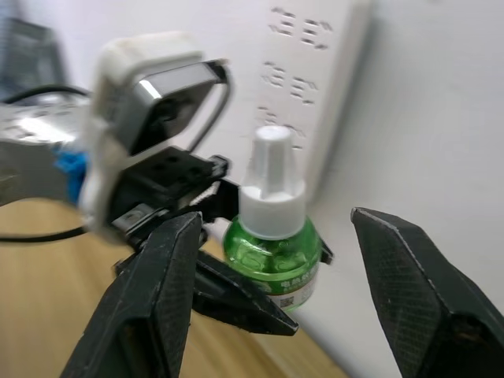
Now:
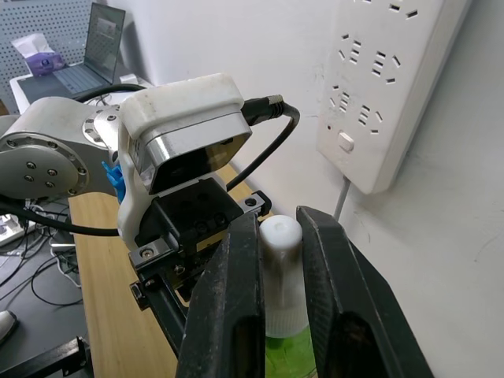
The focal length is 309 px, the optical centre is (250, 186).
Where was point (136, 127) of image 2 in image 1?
moved
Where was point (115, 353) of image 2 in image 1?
out of view
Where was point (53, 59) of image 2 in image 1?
out of view
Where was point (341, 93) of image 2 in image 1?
[265, 113]
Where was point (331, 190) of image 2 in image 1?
hidden
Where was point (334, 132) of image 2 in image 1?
hidden
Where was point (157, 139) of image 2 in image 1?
moved
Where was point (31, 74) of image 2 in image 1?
out of view
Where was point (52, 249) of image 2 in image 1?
out of view
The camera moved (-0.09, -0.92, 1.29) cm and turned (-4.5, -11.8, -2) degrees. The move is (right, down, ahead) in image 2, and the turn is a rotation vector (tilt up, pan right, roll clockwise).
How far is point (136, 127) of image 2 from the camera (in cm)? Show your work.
Match in image 1: it moved, so can't triangulate
Depth by eye ≈ 10.4 cm
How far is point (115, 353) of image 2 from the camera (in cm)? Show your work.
Match in image 1: out of view, so can't triangulate
Depth by eye ≈ 35.3 cm
